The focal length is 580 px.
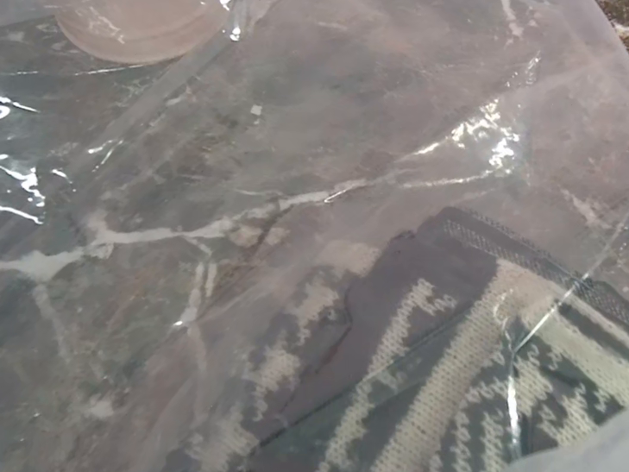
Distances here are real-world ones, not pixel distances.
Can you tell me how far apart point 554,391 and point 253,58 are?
239 mm

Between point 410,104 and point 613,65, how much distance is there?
130mm

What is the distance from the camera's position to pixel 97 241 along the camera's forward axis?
30.4cm

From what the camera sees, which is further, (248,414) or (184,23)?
(184,23)

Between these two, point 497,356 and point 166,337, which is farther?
point 166,337

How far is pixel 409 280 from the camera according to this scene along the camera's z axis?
8.81 inches

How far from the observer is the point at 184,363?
0.901 ft

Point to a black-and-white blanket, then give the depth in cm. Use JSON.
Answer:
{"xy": [391, 397], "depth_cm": 20.1}

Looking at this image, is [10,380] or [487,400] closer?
[487,400]

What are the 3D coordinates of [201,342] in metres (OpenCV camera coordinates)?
(-0.044, 0.042, 0.277)

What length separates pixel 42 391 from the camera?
27.8cm

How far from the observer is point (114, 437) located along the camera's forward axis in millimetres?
266

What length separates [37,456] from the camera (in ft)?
0.879

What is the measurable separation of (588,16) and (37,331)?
1.085ft

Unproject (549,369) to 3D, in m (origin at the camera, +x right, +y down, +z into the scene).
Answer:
(0.081, 0.044, 0.190)

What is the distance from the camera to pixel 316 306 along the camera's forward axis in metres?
0.234

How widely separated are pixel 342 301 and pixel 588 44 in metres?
0.226

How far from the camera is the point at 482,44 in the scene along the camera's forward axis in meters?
0.332
